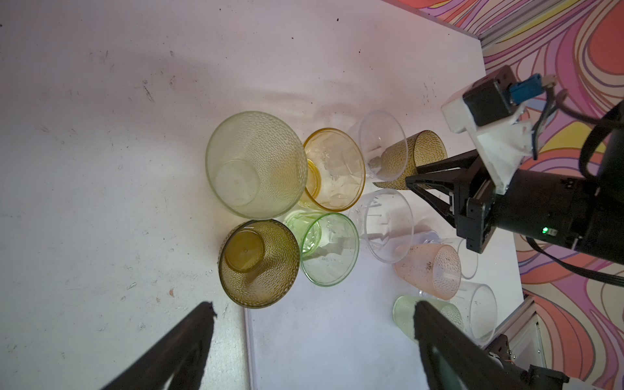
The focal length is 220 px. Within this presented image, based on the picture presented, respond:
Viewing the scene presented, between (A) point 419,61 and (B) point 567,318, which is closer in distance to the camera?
(A) point 419,61

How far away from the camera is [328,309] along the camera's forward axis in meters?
0.311

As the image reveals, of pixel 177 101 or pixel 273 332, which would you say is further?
pixel 273 332

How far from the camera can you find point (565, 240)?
0.608ft

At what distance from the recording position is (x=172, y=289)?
0.736ft

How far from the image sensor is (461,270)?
332 mm

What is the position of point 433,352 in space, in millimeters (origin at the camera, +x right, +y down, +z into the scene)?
(46, 56, 82)

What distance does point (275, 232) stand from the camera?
0.788 feet

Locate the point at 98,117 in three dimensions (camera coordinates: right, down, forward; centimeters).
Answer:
(-20.5, -6.7, 20.8)

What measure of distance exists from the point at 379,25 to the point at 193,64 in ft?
1.152

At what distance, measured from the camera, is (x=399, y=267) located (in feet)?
1.231

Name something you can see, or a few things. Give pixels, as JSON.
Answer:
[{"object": "pale frosted glass", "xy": [256, 165]}]

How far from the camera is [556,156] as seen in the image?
1.911ft

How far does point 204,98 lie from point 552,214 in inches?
14.18

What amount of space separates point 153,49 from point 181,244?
0.654ft

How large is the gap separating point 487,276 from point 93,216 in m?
0.747

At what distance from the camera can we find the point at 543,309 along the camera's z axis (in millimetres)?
657

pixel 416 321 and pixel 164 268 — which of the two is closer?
pixel 416 321
